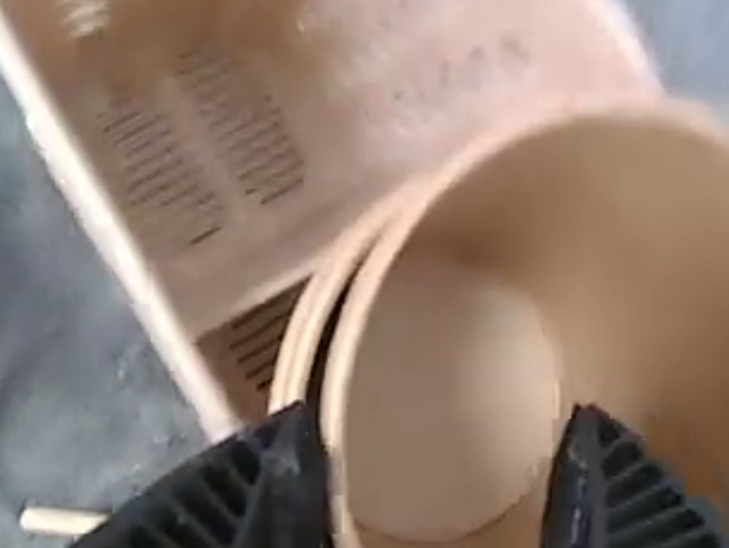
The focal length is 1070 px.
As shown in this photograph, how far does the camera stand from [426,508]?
0.202 metres

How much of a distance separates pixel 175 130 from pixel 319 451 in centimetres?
20.8

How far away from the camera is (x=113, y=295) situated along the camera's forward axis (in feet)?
0.952

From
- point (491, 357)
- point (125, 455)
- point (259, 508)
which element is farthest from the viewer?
point (125, 455)

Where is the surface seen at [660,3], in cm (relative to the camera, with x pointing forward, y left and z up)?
(33.4, -9.3, 8.4)

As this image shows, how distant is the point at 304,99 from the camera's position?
32.6cm

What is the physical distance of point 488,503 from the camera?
0.206 metres

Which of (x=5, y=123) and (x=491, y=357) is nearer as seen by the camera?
(x=491, y=357)

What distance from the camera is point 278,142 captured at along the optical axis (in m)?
0.326

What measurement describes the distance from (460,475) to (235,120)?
157 mm

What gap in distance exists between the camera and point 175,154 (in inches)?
12.58

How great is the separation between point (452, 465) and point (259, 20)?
16.2cm

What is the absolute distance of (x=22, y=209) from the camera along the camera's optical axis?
288 millimetres

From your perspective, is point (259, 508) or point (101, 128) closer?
point (259, 508)

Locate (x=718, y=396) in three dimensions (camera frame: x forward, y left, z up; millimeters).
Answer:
(183, -61, -21)

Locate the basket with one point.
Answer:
[213,3]

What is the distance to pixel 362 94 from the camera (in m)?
0.313
